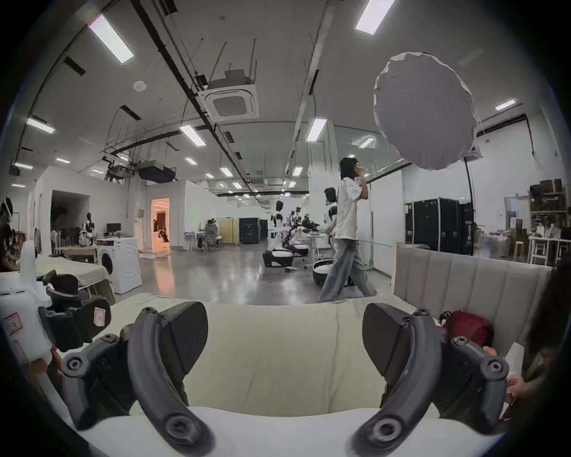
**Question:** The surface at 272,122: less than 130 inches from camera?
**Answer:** No.

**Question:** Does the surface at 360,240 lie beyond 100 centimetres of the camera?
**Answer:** Yes.

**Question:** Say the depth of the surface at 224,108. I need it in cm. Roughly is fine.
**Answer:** 259 centimetres.

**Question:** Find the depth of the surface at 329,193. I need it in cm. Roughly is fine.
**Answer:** 257 centimetres.

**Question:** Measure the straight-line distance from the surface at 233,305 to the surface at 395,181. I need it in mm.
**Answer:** 2764 millimetres.

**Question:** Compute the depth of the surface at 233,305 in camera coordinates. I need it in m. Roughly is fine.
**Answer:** 1.01 metres.

